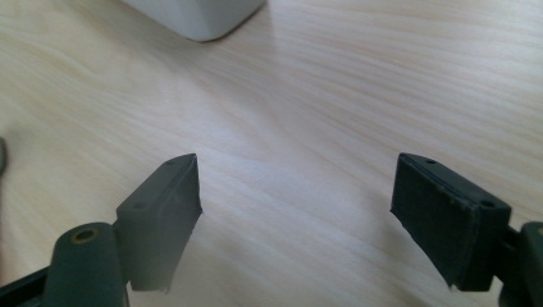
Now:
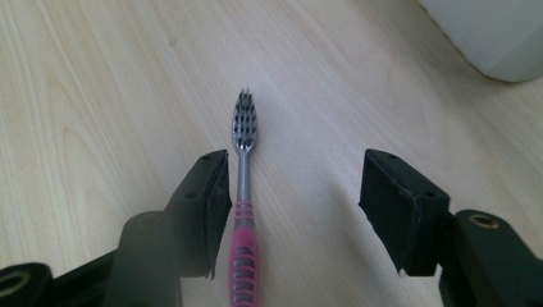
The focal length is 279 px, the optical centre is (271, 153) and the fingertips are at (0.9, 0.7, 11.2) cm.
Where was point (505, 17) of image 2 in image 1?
out of view
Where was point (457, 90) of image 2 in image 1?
[182, 59]
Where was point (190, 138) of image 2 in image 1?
out of view
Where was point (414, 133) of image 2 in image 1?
[152, 102]
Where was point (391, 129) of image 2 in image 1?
[132, 107]
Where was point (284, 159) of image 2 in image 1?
[37, 167]
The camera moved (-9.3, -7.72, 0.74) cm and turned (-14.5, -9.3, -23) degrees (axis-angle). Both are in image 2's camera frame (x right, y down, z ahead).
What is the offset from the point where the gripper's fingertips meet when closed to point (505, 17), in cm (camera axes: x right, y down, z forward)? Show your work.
In image 1: out of view, so can't triangulate
Depth by eye ≈ 11.9 cm
Right of the camera = (x - centre x) · depth / focal length = (505 - 271) · 11.9 / 279 = 10.0 cm
Down from the camera = (y - centre y) · depth / focal length = (17 - 153) · 11.9 / 279 = -5.8 cm
From the fingertips = (right, down, depth) - fingertips = (10.0, -5.8, 11.9) - (0.9, 0.7, 11.2) = (9.1, -6.5, 0.7) cm
Is that point where the fingertips would close? no
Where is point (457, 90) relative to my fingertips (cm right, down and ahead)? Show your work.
In image 1: (182, 59)
Lens distortion: small
Without the rotation = (182, 59) rotated by (14.5, 9.3, 23) degrees = (283, -46)
Shift in x = 283 - 457 = -174 px
Pixels from centre = 283 - 271 = 12 px
Depth = (focal length · move right - pixels from centre · move ahead) / shift = (279 · (-9.3) - 12 · 0.74) / (-174) = (-2594.7 - 8.88) / (-174) = -2603.58 / (-174) = 15.0 cm
Right of the camera ≈ 10.2 cm
Down from the camera ≈ -3.4 cm
From the fingertips = (right, down, depth) - fingertips = (10.2, -3.4, 15.0) - (0.9, 0.7, 11.2) = (9.3, -4.1, 3.8) cm
Is that point where the fingertips would close? no
